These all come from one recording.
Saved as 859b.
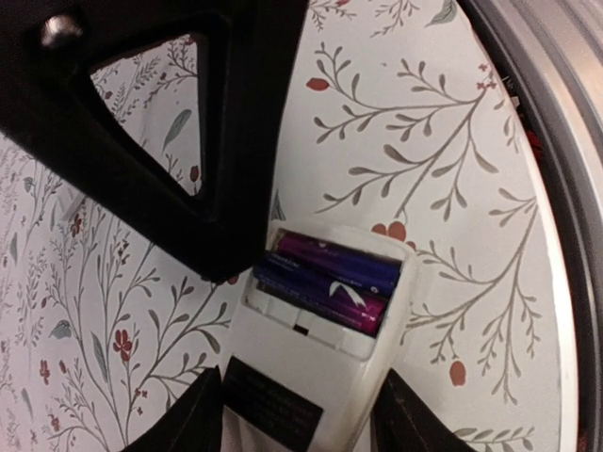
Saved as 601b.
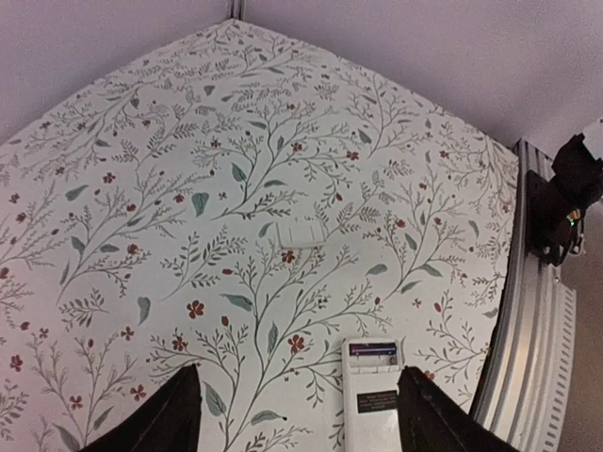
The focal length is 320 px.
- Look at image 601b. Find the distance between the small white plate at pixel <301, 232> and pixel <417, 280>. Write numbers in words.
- Fourteen centimetres.
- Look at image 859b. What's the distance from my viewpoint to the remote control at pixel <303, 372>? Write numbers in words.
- Eight centimetres.
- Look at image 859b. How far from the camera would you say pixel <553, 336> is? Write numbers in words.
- Eight centimetres.
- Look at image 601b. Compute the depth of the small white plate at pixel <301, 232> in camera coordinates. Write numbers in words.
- Thirty-four centimetres.
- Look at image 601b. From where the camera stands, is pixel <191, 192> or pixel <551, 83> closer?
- Pixel <191, 192>.
